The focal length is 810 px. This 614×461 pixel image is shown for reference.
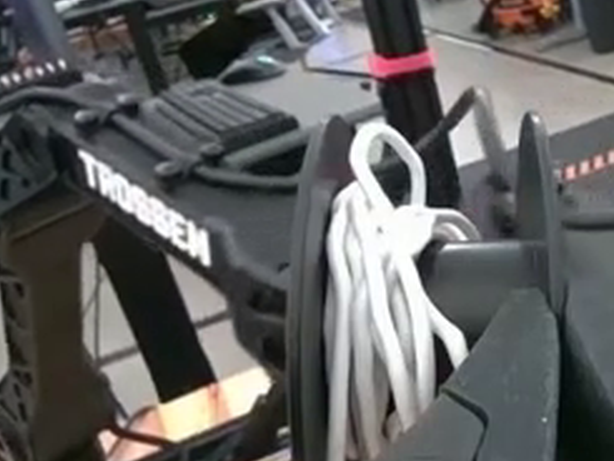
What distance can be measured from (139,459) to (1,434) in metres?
0.153

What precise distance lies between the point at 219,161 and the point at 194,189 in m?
0.021

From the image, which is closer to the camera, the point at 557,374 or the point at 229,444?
the point at 557,374

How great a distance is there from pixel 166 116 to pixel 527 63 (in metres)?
4.385

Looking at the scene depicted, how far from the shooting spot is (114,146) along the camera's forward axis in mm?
397

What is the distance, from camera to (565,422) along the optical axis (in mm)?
83

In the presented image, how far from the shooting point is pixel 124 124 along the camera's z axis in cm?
40.5

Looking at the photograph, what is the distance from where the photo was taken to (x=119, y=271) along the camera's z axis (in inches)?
44.92

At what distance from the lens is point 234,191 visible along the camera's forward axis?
0.368 metres

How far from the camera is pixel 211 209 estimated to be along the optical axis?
14.02 inches

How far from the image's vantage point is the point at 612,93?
3.585 m

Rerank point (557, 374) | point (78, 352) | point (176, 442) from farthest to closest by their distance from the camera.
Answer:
point (176, 442), point (78, 352), point (557, 374)

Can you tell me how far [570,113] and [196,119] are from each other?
334.4cm

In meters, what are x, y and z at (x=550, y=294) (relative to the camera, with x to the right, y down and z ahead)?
(0.029, 0.008, 0.095)

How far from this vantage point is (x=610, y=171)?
9.323ft

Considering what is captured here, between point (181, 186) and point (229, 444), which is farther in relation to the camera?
point (229, 444)

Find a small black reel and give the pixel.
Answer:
(537, 219)

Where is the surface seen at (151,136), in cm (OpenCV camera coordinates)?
(-6.9, -4.4, 39.9)
